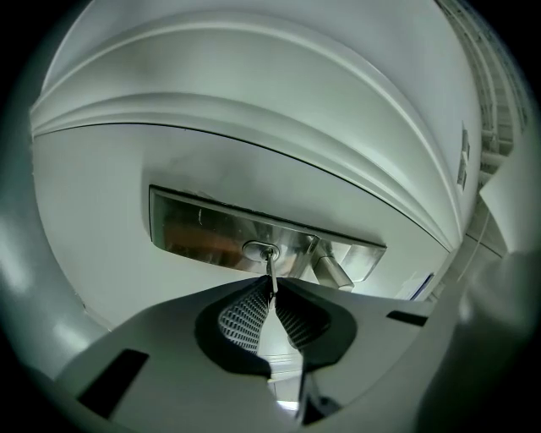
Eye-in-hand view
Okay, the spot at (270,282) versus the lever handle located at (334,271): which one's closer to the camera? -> The spot at (270,282).
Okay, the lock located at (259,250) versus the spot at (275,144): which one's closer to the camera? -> The spot at (275,144).
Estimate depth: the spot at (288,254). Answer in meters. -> Roughly 0.128 m.
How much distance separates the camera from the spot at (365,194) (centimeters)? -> Roughly 12.8 cm.
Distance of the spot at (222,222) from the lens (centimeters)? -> Roughly 10.9 cm.
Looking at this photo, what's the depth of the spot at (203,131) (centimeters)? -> Roughly 8.7 cm.
